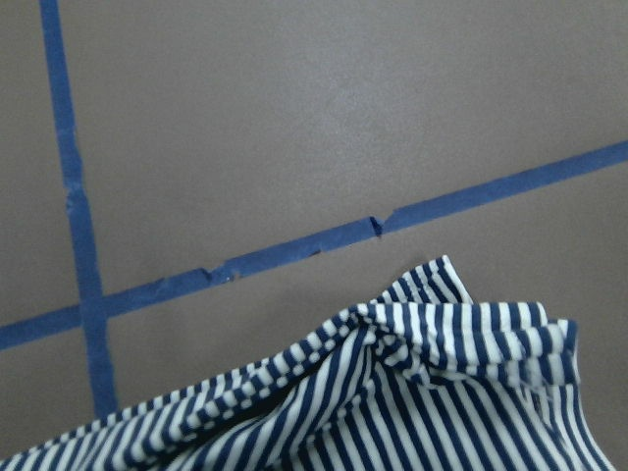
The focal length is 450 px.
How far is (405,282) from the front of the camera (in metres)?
0.19

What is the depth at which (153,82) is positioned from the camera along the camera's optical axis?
237 millimetres

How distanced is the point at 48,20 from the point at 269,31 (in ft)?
0.41

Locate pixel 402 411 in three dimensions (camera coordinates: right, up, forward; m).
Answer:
(0.033, -0.068, 0.173)

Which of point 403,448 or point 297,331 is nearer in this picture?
point 403,448

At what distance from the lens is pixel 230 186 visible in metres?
0.21

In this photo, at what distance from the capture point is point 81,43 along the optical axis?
0.25m

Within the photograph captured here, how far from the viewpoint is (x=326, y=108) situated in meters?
0.23

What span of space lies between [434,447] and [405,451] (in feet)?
0.04

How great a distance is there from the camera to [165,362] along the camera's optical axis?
185mm

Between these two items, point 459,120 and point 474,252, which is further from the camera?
point 459,120

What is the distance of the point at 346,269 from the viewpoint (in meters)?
0.20

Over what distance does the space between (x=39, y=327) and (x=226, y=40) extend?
16.9 centimetres

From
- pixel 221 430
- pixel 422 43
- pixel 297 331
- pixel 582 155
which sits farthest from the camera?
pixel 422 43

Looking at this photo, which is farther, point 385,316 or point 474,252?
point 474,252

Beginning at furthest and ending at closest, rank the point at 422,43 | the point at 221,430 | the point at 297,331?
the point at 422,43 → the point at 297,331 → the point at 221,430

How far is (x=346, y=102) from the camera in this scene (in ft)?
0.76

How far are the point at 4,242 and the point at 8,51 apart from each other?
11.5 cm

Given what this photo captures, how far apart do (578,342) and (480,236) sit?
2.27 inches

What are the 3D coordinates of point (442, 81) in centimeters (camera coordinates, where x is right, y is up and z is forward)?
(6.6, 7.9, 23.6)

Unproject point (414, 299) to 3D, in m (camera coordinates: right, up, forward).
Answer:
(0.041, -0.027, 0.188)

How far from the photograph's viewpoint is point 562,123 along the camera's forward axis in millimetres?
227

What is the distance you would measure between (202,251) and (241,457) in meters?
0.09
